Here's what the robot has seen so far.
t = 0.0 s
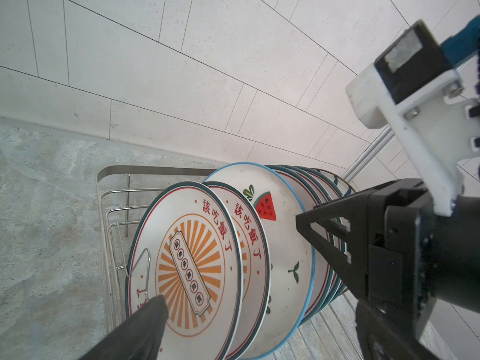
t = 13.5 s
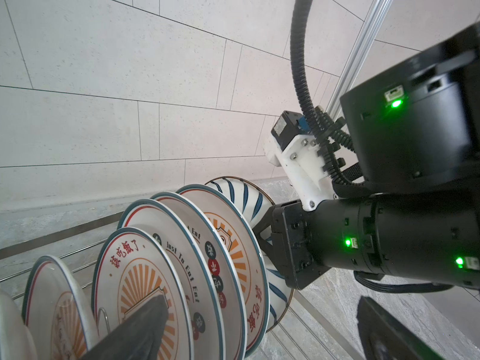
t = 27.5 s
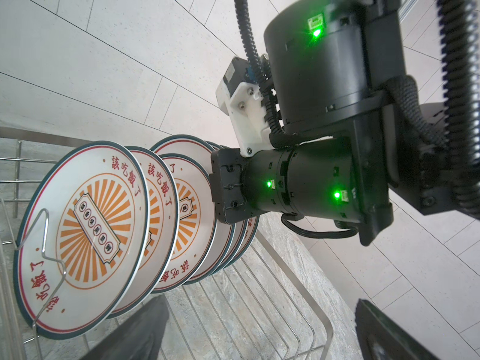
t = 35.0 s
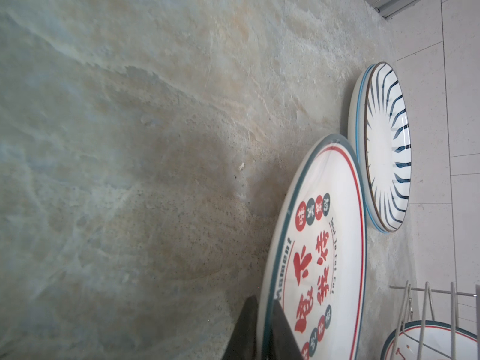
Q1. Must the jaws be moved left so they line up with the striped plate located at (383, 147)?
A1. Nope

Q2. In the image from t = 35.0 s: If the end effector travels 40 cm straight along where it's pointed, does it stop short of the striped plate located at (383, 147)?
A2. Nope

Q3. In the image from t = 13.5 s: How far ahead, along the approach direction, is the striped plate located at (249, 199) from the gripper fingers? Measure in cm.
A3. 16.1 cm

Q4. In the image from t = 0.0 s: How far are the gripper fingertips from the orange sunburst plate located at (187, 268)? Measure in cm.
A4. 13.7 cm

